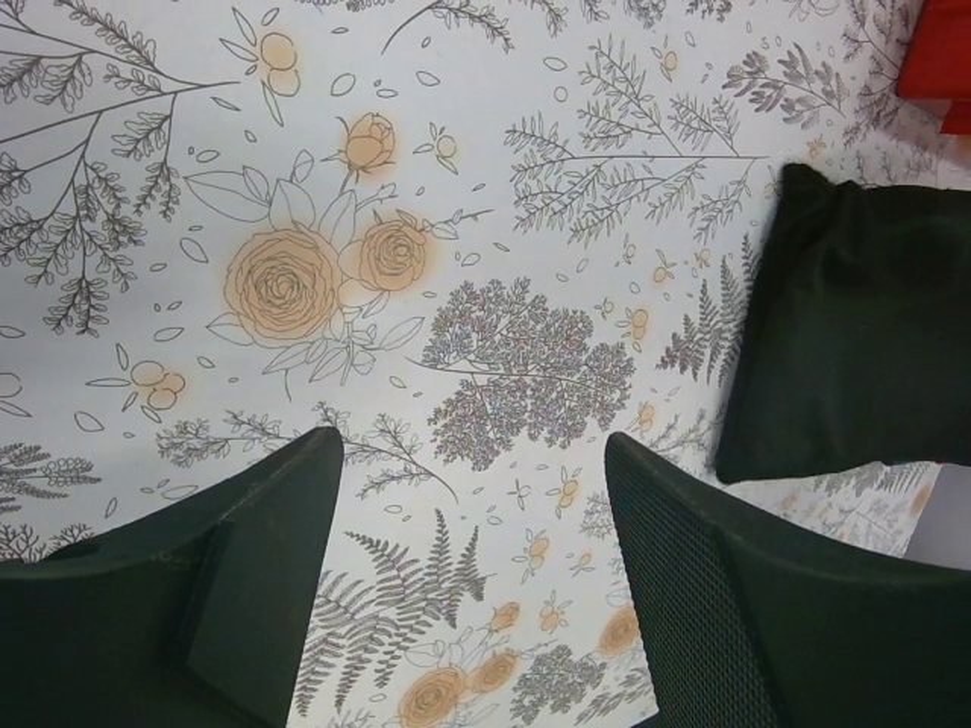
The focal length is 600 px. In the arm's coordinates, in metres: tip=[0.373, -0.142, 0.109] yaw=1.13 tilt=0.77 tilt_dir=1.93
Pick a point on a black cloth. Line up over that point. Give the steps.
Black cloth: pixel (854, 372)
Where the gripper would land: (335, 347)
Offset right in the image ≈ 0.336 m
Offset up in the image ≈ -0.068 m
Image right, in the arm's axes = (cos(yaw), sin(yaw)) = (cos(1.13), sin(1.13)) = (0.427, 0.904)
Image up, in the arm's axes = (-sin(yaw), cos(yaw)) = (-0.904, 0.427)
Move = offset right × image right + offset up × image up = 0.336 × (0.427, 0.904) + (-0.068) × (-0.904, 0.427) = (0.205, 0.275) m
New position = tip + move = (0.373, -0.142) + (0.205, 0.275) = (0.578, 0.133) m
Length of the move = √(0.205² + 0.275²) = 0.343 m
Lined up before the move (within 0.02 m)? 0.343 ≥ 0.02, so no
